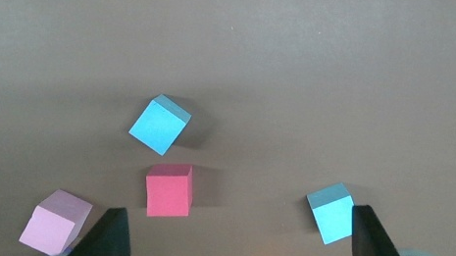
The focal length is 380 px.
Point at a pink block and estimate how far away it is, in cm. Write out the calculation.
Location: (169, 181)
Edge pixels: (169, 164), (169, 216)
Size in the image = 216 - 164 = 52 px
Real size ≈ 7.7 cm
Distance from the camera = focal length × real size / size in the image = 380 × 7.7 / 52 = 56.3 cm
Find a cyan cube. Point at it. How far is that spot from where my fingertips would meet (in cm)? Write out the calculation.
Where the fingertips would meet: at (241, 211), depth ≈ 16.4 cm
Cyan cube: at (162, 121), depth ≈ 53.6 cm
Forward = object depth - fingertip depth = 53.6 - 16.4 = 37.2 cm
Right of the fingertips ≈ -13.6 cm
Down from the fingertips ≈ 0.8 cm
Distance = √(forward² + right² + down²) = √(37.2² + (-13.6)² + 0.8²) = 39.6 cm
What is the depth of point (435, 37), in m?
0.61
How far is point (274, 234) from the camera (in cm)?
61.8
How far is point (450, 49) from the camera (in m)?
0.61
